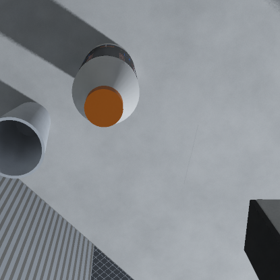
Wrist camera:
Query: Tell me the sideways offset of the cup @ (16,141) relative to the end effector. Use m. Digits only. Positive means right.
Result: -0.125
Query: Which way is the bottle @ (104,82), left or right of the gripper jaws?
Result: left
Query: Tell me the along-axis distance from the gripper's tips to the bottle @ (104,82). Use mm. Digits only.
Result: 217
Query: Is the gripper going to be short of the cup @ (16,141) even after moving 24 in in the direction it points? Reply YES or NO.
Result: NO
